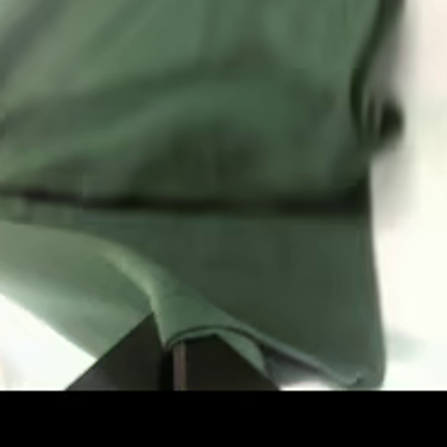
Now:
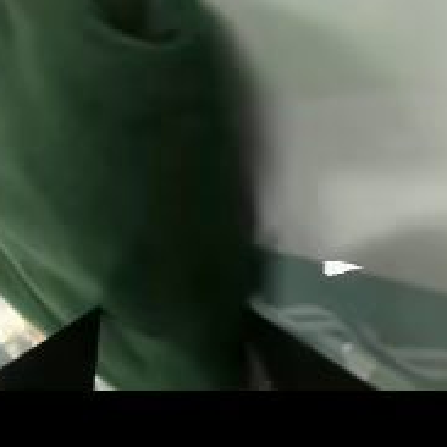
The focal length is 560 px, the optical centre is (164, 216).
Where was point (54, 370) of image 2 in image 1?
on the gripper
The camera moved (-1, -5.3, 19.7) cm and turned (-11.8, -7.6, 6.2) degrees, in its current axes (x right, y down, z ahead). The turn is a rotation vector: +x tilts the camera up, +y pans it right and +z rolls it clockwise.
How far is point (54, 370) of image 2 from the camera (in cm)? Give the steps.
Same point in image 1: it moves with the camera, so can't triangulate
Depth ≈ 14.2 cm
